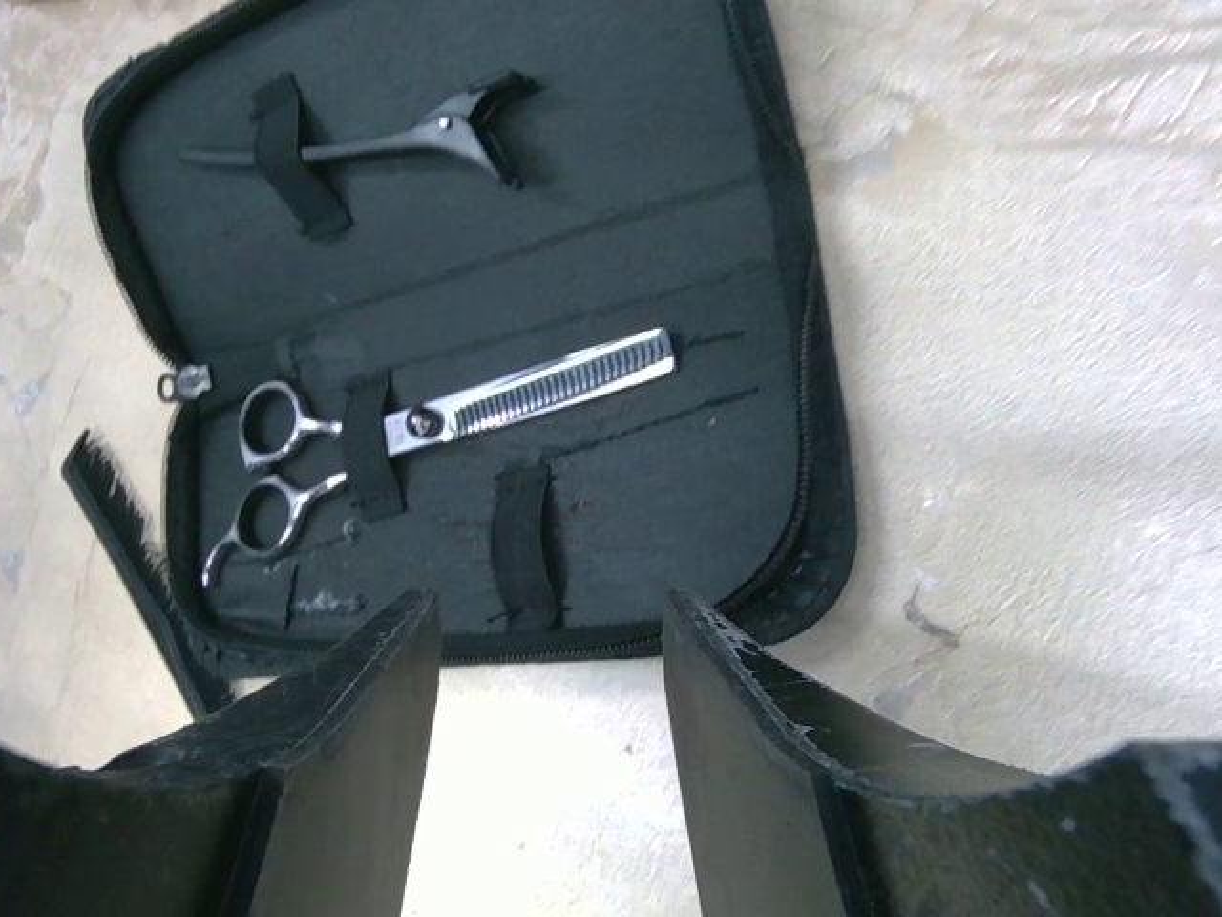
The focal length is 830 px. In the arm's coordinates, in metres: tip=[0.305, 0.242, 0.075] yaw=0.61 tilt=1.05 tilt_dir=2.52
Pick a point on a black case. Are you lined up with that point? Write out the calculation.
Black case: pixel (478, 277)
Where the gripper would land if lowered vertically: (675, 610)
Gap right in the picture ≈ -0.049 m
Gap up in the picture ≈ 0.088 m
Picture right, in the arm's axes = (cos(yaw), sin(yaw)) = (cos(0.61), sin(0.61)) = (0.820, 0.573)
Picture up, in the arm's axes = (-sin(yaw), cos(yaw)) = (-0.573, 0.820)
Move = gap right · picture right + gap up · picture up = -0.049 · (0.820, 0.573) + 0.088 · (-0.573, 0.820) = (-0.091, 0.044) m
Goal = tip + move = (0.305, 0.242) + (-0.091, 0.044) = (0.214, 0.286) m
Distance to move = √((-0.091)² + 0.044²) = 0.101 m
Lined up (within 0.02 m)? 0.101 ≥ 0.02, so no
